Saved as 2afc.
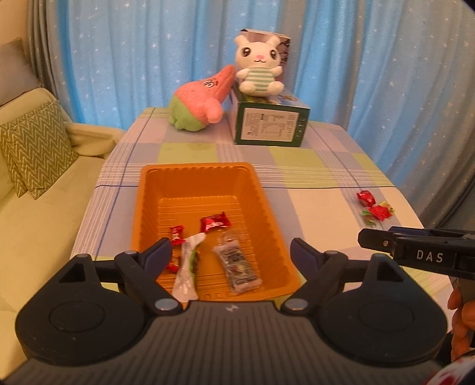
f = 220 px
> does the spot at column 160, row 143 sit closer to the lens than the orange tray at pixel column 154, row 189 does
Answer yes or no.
no
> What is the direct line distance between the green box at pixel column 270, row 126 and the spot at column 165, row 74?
Roughly 0.579 meters.
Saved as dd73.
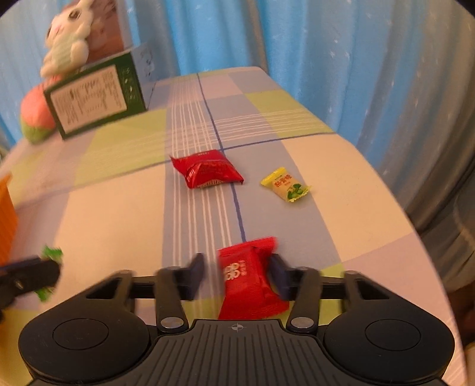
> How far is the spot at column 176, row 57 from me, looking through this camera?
It's roughly 0.526 meters from the lens.
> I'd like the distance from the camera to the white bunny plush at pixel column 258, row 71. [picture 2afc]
It's about 0.517 meters away.
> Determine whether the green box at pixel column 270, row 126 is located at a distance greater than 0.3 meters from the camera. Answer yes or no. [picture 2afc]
yes
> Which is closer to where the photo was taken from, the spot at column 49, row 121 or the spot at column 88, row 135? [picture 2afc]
The closer one is the spot at column 49, row 121.
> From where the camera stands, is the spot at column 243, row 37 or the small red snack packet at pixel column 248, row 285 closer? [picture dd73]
The small red snack packet at pixel column 248, row 285.
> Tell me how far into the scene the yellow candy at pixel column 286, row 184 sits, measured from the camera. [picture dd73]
It's 0.212 meters away.
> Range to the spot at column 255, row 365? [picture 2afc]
Roughly 0.038 meters.
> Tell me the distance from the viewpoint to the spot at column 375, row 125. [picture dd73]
I'd say 0.698 meters.
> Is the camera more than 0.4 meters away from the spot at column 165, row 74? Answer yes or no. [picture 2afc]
yes
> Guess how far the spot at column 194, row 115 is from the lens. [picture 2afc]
It's 0.586 meters away.
